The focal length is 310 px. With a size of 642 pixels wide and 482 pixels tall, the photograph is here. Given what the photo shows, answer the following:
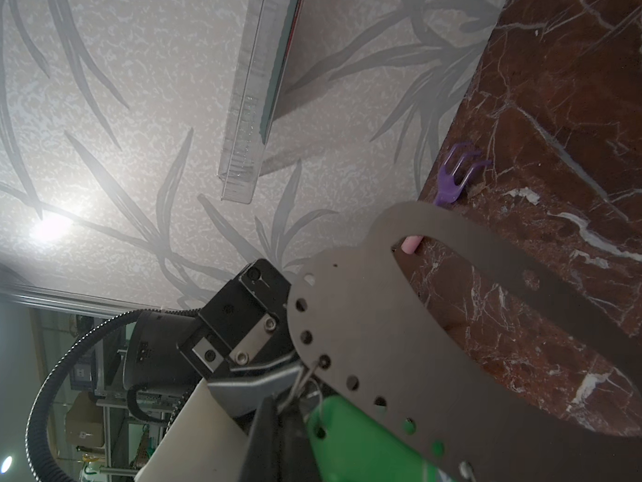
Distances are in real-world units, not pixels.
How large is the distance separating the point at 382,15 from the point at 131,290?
779mm

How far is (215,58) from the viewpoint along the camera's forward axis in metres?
0.545

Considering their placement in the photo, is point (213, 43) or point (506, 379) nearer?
point (506, 379)

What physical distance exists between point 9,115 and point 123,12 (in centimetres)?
29.4

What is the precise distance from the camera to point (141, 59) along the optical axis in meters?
0.520

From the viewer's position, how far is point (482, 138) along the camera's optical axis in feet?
1.755

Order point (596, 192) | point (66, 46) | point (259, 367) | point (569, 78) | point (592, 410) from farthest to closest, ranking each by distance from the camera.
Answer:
point (66, 46), point (569, 78), point (596, 192), point (592, 410), point (259, 367)

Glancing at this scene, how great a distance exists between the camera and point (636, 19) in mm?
365

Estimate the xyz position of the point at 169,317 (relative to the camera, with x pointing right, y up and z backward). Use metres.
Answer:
(-0.118, -0.055, -0.229)

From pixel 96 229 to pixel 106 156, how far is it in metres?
0.167

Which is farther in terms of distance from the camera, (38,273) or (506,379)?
(38,273)

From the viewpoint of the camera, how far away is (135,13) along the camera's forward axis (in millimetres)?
489

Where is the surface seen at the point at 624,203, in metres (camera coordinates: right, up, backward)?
(0.284, 0.035, -0.347)

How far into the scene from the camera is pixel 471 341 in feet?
1.592

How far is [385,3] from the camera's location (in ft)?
1.847

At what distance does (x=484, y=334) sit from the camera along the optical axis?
0.467 metres

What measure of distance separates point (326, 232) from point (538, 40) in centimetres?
46.4
